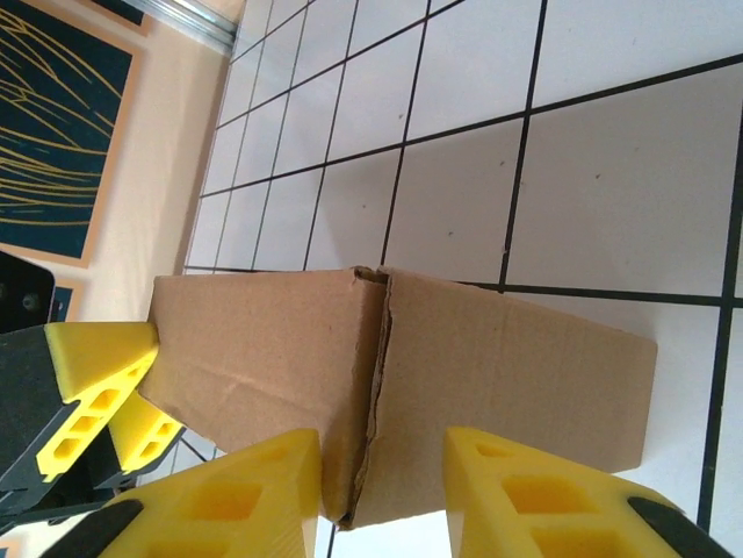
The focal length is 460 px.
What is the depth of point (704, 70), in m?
0.194
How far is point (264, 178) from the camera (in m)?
0.497
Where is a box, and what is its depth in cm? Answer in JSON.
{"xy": [380, 359], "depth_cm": 9.2}
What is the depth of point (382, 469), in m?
0.093
